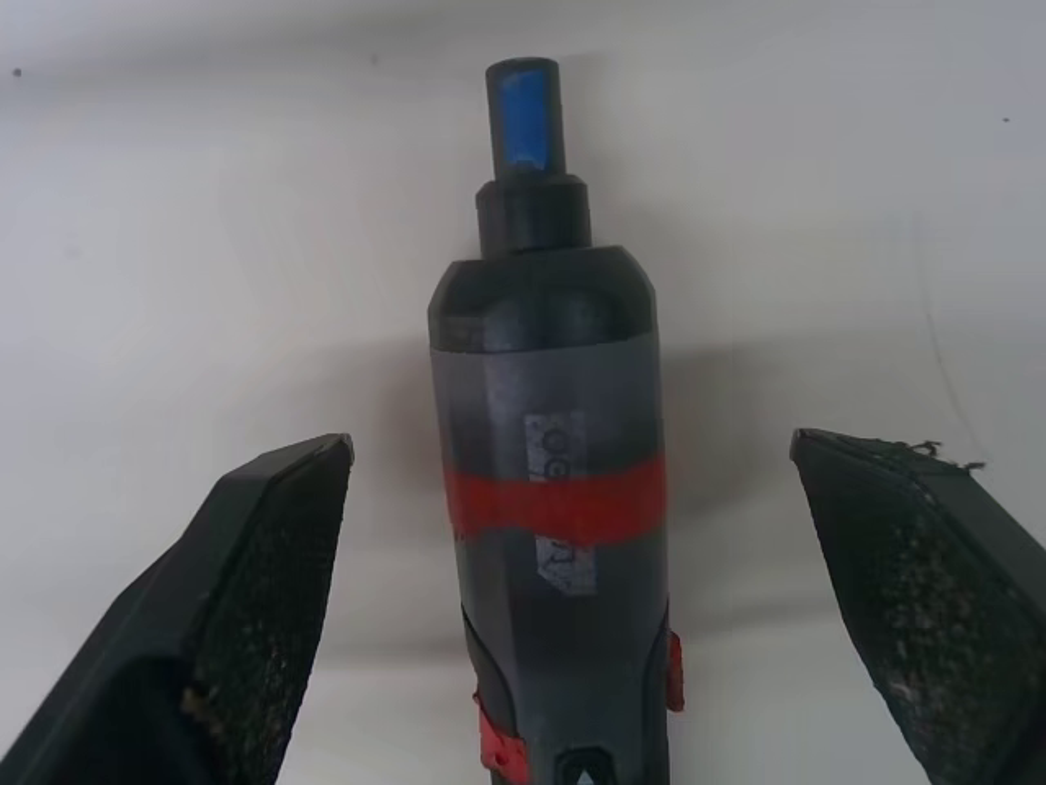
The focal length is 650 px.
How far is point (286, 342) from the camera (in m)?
0.12
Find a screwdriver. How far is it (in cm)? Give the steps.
Location: (553, 491)
Edge pixels: (441, 432), (659, 416)
Span in pixels = √((659 − 441)² + (432 − 416)²) = 219 px
Actual span ≈ 3.4 cm
Distance = focal length × actual span / span in pixels = 650 × 3.4 / 219 = 10.1 cm
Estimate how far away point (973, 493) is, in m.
0.07
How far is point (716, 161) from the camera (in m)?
0.11
